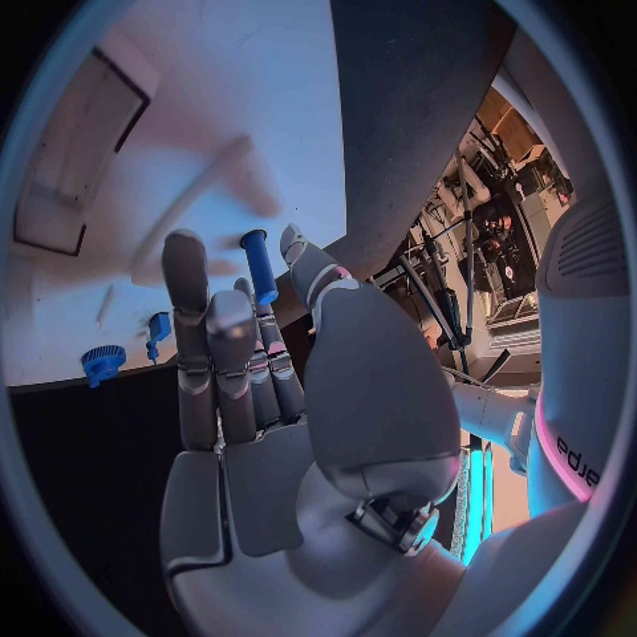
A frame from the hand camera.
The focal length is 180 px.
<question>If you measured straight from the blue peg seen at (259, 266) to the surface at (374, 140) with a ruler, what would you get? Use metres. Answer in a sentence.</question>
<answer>A string stretched from the blue peg seen at (259, 266) to the surface at (374, 140) would measure 0.113 metres.</answer>
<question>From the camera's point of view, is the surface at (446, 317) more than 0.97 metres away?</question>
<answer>no</answer>
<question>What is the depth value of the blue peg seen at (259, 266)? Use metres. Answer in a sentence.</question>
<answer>The camera sees the blue peg seen at (259, 266) at a depth of 0.119 metres.</answer>
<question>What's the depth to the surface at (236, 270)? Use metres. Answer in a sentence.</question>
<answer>The photo places the surface at (236, 270) at a depth of 0.157 metres.</answer>
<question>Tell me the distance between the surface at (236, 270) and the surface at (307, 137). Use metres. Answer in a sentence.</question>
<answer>Between the surface at (236, 270) and the surface at (307, 137), the distance is 0.112 metres.</answer>
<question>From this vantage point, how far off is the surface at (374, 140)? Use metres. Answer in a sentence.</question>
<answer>In camera coordinates, the surface at (374, 140) has a depth of 0.102 metres.</answer>
